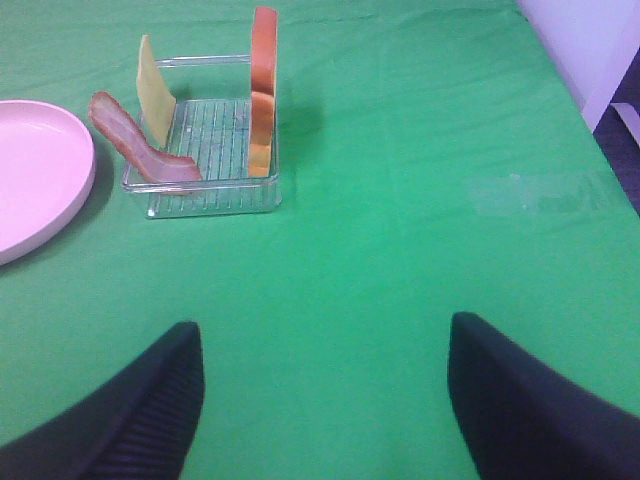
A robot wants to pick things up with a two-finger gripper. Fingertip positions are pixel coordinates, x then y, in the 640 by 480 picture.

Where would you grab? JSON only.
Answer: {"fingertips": [[123, 84], [172, 88]]}

